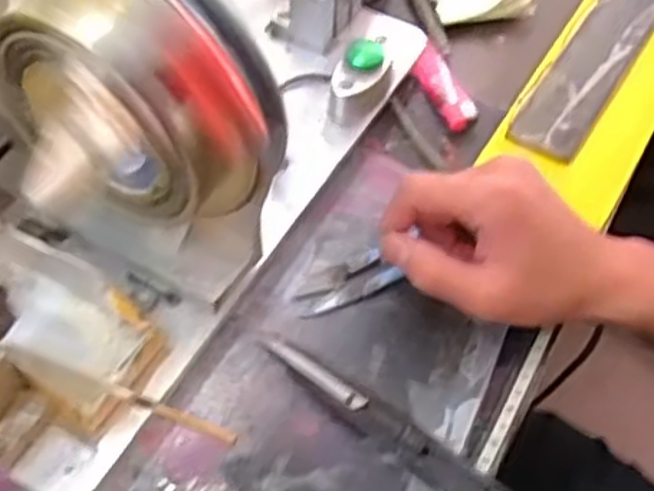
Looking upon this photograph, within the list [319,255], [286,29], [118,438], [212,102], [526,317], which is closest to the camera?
[212,102]

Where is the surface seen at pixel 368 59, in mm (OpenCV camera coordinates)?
(24, -105, 464)

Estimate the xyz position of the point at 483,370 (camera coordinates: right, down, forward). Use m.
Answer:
(0.080, 0.064, 0.419)

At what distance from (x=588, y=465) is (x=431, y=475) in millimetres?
183

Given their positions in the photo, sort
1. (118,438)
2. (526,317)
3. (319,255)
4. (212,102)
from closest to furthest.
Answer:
(212,102) < (118,438) < (526,317) < (319,255)

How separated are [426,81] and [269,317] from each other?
197mm

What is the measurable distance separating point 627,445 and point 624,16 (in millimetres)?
504

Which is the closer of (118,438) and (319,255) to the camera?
(118,438)

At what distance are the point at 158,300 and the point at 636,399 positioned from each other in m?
0.642

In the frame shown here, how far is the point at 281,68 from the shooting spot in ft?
1.715

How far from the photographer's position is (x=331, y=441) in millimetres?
396

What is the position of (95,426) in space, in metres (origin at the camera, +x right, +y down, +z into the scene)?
(-0.105, 0.082, 0.370)

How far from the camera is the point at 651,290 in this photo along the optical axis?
406 millimetres

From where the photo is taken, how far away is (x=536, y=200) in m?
0.392

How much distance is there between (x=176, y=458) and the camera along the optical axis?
0.384 meters

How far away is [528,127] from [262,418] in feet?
0.770

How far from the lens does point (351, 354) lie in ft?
1.383

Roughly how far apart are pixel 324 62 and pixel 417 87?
6.2cm

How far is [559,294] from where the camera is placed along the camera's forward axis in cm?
40.5

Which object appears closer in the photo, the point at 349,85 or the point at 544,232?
the point at 544,232

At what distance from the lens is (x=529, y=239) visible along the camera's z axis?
0.392 metres

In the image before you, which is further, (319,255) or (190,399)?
(319,255)

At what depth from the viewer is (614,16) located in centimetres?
55.9
